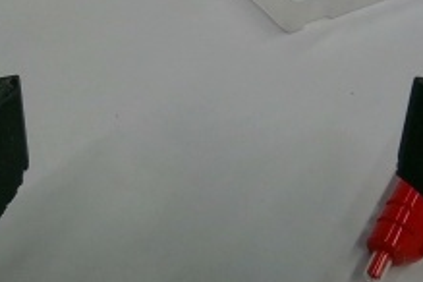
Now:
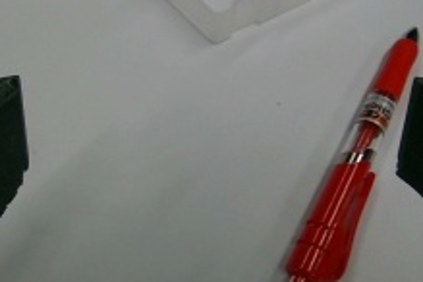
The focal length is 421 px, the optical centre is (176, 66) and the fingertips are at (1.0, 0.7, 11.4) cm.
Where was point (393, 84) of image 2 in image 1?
out of view
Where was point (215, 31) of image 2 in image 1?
[288, 22]
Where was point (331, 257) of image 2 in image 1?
[414, 236]
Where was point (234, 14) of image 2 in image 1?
[309, 6]
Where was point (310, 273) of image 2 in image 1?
[394, 247]
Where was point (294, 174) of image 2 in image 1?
[370, 159]
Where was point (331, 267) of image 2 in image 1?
[414, 245]
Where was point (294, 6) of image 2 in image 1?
[367, 5]
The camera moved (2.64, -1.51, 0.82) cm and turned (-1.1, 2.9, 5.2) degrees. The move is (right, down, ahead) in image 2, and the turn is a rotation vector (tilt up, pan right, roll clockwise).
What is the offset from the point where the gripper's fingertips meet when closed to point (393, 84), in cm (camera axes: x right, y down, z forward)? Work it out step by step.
In image 1: out of view, so can't triangulate
Depth by eye: about 18.0 cm
Right of the camera = (x - centre x) * depth / focal length = (393 - 176) * 18.0 / 421 = 9.3 cm
Down from the camera = (y - centre y) * depth / focal length = (84 - 66) * 18.0 / 421 = 0.8 cm
Offset = (right, down, depth) - fingertips = (9.3, 0.8, 18.0) - (1.0, 0.7, 11.4) = (8.3, 0.1, 6.6) cm
Would closing now pinch that exact spot? no
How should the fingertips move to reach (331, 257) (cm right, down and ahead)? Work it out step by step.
In image 1: (414, 236)
Lens distortion: small
With the camera's turn undone = (414, 236) rotated by (1.1, -2.9, -5.2) degrees = (399, 202)
Parallax in x = 399 - 331 = 68 px
Pixels from centre = 399 - 176 = 223 px
Depth = (focal length * move right - pixels from centre * move ahead) / parallax = (421 * 2.64 - 223 * 0.82) / 68 = (1111.44 - 182.86) / 68 = 928.58 / 68 = 13.7 cm
Right of the camera: about 5.1 cm
Down from the camera: about 6.3 cm
Offset = (right, down, depth) - fingertips = (5.1, 6.3, 13.7) - (1.0, 0.7, 11.4) = (4.1, 5.6, 2.3) cm
Would closing now pinch that exact spot? no
